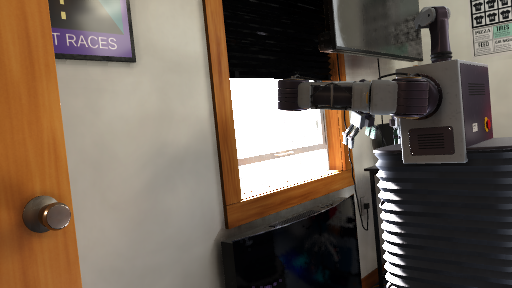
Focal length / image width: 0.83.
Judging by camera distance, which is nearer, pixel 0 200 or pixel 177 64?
pixel 0 200

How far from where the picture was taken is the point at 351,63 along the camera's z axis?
2551mm

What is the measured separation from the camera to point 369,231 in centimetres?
263.5

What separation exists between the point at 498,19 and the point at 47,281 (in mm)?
3181

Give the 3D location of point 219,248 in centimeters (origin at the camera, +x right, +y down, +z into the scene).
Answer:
(-14.4, 41.2, 168.6)

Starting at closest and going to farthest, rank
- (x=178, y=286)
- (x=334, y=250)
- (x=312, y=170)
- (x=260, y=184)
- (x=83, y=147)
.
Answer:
(x=83, y=147)
(x=178, y=286)
(x=334, y=250)
(x=312, y=170)
(x=260, y=184)

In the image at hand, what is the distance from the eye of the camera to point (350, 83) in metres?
1.25

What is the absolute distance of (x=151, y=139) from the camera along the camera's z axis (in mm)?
1469

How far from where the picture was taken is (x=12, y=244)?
791 millimetres

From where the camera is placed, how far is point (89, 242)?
4.226ft

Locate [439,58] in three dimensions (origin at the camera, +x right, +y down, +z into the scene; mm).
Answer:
(583, -271, 1359)

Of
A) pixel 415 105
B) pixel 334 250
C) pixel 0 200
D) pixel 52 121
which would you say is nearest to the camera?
pixel 0 200

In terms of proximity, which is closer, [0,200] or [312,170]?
[0,200]

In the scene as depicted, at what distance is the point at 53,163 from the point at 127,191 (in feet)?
1.81

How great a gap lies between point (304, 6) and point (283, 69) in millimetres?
390

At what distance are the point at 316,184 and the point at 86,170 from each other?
1.22 meters

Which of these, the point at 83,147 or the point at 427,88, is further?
the point at 83,147

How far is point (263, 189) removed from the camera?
2.00 m

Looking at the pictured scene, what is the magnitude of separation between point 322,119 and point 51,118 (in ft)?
5.82

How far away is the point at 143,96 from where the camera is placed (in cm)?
145.2

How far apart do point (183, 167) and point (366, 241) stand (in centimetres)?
148.3

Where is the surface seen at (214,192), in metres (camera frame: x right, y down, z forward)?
(-0.163, 0.190, 1.679)

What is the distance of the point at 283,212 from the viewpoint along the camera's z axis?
2.00 meters
